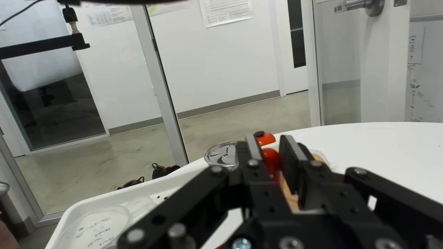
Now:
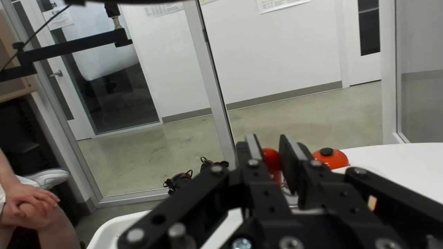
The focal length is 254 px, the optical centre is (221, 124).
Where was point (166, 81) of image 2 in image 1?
[113, 91]
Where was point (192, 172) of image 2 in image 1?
[144, 178]
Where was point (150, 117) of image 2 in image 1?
[95, 128]
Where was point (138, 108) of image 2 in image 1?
[81, 120]
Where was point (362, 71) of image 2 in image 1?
[296, 82]
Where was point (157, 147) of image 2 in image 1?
[105, 159]
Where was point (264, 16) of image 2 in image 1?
[209, 31]
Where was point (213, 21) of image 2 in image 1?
[160, 33]
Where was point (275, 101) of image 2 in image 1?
[222, 109]
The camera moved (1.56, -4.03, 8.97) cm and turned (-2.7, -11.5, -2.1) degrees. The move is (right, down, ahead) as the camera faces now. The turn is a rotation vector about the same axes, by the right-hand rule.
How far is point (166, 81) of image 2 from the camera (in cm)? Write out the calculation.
Same point in image 1: (113, 91)
Lens distortion: small
With the camera's turn undone = (113, 91) rotated by (2.7, 11.5, 2.1) degrees = (170, 78)
Parallax in x = 170 − 166 = 4 px, too small to triangulate
Depth by eye ≈ 251.9 cm
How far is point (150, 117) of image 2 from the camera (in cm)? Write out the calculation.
Same point in image 1: (95, 128)
Lens distortion: small
With the camera's turn undone = (95, 128) rotated by (2.7, 11.5, 2.1) degrees = (154, 113)
Parallax in x = 154 − 150 = 4 px, too small to triangulate
Depth by eye ≈ 274.7 cm
